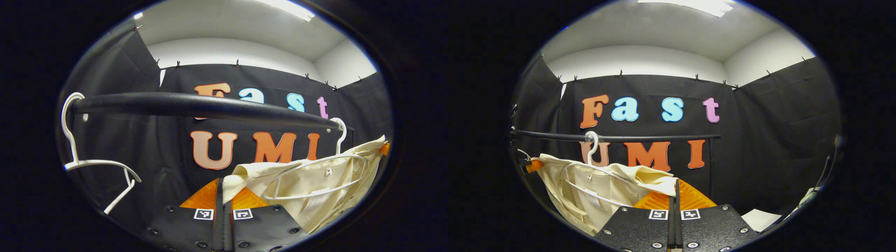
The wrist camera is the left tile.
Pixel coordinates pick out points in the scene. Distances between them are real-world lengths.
**Give me the direct distance from the spot at column 298, row 88 to the spot at column 170, row 139. Reply in plain English.**
The distance is about 118.2 cm.

**Where along the depth axis is the spot at column 298, row 88, counting from the camera? Reply in plain English.**
About 78.0 cm.

**Estimate the camera's range to the spot at column 254, row 125. Reply in plain English.**
It's 75.2 cm away.

**Measure the straight-line distance from the spot at column 230, row 147 to the spot at column 314, row 86. Reply in plain English.**
Around 104.1 cm, point to point.

**Measure the spot at column 254, row 125 to the spot at column 207, row 135, straight line. Reply in plain English.**
Straight line: 33.3 cm.

**the depth at the spot at column 230, row 147? Reply in plain English.**
Maybe 74.0 cm.

**What's the depth of the spot at column 170, row 139 in this frame? Reply in plain English.**
It's 77.3 cm away.

**So how far away from us is the spot at column 182, row 126 in this picture? Reply in plain English.**
The spot at column 182, row 126 sits about 79.4 cm away.

